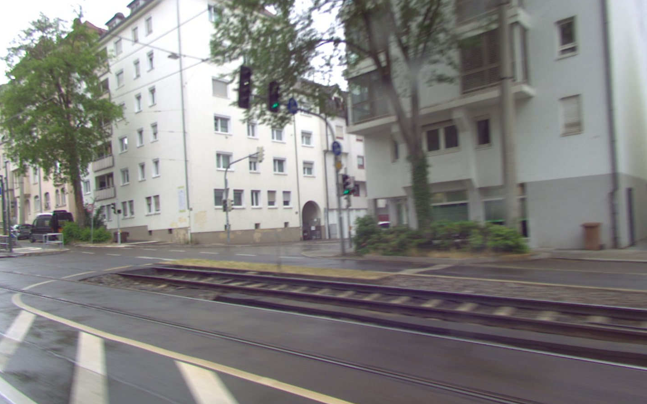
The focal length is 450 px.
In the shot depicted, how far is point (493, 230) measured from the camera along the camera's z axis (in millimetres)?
14277

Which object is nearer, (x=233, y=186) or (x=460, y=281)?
(x=460, y=281)

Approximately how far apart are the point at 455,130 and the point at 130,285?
1696cm

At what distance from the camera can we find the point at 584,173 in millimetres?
16101

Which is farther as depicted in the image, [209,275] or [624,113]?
[624,113]

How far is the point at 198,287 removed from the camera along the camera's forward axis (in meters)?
10.4

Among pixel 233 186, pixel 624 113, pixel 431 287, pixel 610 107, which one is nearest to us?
pixel 431 287

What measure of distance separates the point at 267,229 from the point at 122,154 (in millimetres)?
14273

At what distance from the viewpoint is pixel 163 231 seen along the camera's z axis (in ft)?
112

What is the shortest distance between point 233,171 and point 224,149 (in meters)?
1.78

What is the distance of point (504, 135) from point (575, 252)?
17.5 ft

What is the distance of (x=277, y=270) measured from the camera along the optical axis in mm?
12459

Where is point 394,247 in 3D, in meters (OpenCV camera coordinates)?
(2.48, 1.56, 15.99)

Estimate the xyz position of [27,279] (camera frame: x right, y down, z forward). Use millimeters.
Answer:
(-7987, 2033, 11848)

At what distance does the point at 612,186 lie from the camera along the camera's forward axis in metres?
15.6

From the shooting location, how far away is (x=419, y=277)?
1046 centimetres

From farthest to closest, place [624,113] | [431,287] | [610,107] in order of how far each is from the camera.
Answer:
[624,113]
[610,107]
[431,287]

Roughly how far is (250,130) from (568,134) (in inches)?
993

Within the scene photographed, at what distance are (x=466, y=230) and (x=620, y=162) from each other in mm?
5651

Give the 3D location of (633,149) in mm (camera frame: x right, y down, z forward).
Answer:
(12120, -1963, 18229)

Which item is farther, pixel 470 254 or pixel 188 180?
pixel 188 180

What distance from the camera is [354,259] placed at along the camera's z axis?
16.5 meters

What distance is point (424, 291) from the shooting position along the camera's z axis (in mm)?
8673
